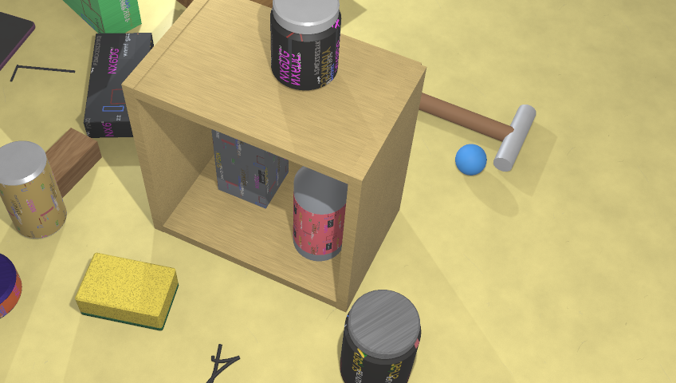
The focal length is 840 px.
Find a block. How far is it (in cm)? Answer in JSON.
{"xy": [72, 159], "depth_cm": 110.0}
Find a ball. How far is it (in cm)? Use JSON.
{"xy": [470, 159], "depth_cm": 112.9}
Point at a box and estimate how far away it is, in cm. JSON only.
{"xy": [108, 80], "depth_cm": 118.4}
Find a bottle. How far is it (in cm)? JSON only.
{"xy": [318, 215], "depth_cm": 96.9}
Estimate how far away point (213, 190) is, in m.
1.11
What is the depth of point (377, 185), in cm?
89.7
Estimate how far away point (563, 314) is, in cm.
104.1
